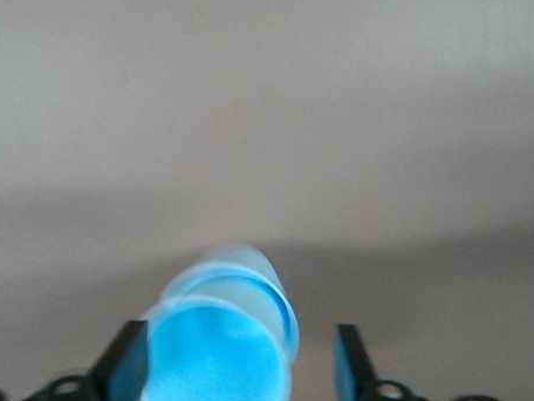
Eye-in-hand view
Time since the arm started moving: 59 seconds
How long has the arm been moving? The arm has been moving for 59 seconds.
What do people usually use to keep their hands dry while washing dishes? Rubber gloves
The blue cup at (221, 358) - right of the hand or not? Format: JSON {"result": false}
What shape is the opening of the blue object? The opening is round.
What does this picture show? Two dark gripper fingers with blue inner pads reach in at the bottom, with what looks like a small stack of blue cups between them over a plain greyish surface.
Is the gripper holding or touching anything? The gripper doesn't seem to have a firm hold on anything, but its left finger is right beside or touching the blue cup-like object.
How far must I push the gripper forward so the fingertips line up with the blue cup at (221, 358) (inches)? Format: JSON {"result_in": 1.7}
